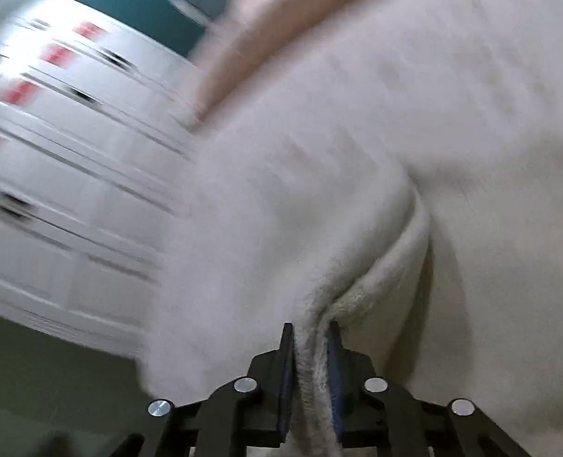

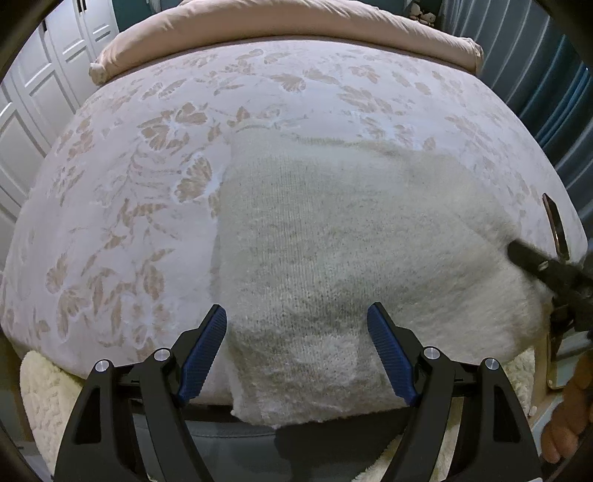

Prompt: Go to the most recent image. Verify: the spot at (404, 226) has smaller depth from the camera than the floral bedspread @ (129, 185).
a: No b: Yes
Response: b: Yes

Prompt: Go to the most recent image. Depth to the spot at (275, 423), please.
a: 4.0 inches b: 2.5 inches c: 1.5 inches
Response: a: 4.0 inches

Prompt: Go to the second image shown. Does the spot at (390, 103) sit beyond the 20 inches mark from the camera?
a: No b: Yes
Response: a: No

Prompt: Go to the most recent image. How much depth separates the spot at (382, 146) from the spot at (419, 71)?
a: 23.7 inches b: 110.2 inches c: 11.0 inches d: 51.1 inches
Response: c: 11.0 inches

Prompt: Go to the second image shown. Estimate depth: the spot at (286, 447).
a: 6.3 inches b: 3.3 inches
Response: a: 6.3 inches

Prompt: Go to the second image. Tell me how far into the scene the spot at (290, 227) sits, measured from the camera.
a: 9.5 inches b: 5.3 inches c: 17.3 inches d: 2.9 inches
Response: b: 5.3 inches

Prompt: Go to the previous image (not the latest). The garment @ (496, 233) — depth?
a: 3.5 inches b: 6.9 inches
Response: b: 6.9 inches

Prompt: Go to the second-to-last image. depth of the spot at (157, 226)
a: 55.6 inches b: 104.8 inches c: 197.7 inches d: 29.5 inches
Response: a: 55.6 inches

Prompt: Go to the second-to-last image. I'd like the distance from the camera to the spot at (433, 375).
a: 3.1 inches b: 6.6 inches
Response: b: 6.6 inches

